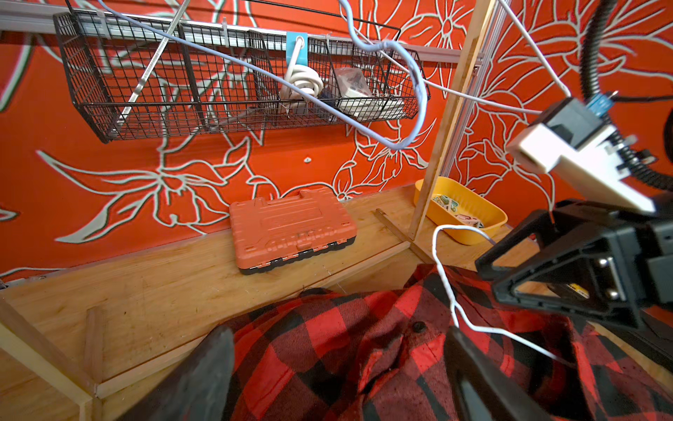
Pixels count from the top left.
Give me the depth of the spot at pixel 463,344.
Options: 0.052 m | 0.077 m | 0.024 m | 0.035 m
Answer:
0.077 m
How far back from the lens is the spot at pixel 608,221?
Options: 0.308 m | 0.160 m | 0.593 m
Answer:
0.160 m
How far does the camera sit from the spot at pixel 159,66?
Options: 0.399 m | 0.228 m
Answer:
0.399 m
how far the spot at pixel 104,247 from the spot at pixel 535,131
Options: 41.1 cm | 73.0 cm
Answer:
73.0 cm
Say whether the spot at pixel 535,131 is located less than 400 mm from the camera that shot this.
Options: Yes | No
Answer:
Yes
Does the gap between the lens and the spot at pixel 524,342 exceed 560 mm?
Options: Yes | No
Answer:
No
